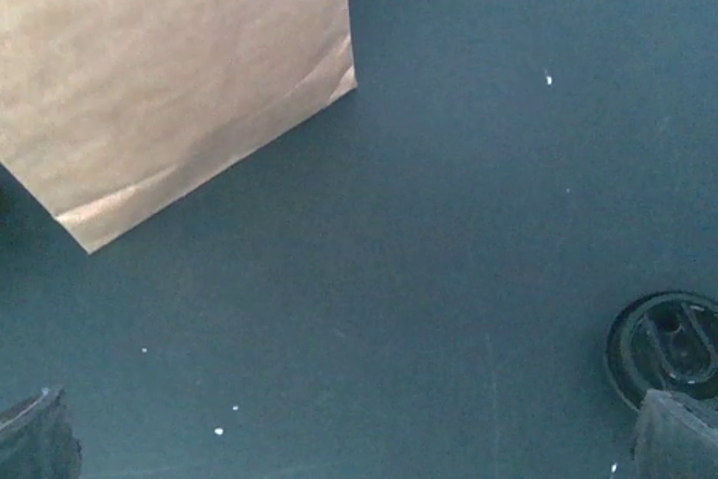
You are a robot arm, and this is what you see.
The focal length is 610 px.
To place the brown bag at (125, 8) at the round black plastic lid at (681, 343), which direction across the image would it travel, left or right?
right
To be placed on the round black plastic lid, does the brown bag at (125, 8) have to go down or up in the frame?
down
